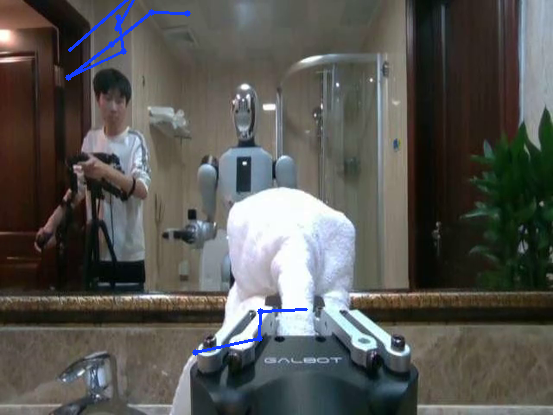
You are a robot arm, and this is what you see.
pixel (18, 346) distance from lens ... 60.2 cm
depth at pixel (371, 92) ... 233.9 cm
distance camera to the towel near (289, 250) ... 20.4 cm
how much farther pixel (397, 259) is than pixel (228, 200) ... 50.6 cm
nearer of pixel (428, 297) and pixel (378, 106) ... pixel (428, 297)
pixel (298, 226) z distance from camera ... 21.5 cm
